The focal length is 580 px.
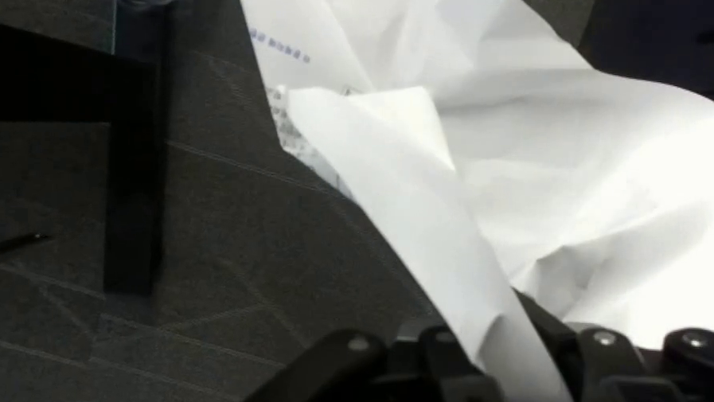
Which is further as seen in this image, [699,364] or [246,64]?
[246,64]

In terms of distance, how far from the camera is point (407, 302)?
94.0 centimetres

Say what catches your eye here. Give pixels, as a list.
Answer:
- paper [579,156]

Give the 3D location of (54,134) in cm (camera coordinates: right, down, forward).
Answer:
(-45.3, -9.9, 89.8)

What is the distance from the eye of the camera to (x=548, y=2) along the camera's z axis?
0.865 metres

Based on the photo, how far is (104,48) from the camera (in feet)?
2.884

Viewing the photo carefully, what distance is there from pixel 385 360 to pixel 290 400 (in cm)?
2.6

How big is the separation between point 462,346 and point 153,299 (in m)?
0.904

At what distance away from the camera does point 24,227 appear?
0.920 m

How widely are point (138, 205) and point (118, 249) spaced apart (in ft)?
0.257

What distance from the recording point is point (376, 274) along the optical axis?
934 mm

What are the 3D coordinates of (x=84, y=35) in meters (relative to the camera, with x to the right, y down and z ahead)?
(-0.395, -0.240, 0.875)

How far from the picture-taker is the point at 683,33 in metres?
0.581

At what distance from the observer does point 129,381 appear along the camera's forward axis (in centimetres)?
97.1

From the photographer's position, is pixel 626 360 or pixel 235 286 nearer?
pixel 626 360

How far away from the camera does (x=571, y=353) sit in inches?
4.87

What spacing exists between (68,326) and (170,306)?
6.64 inches
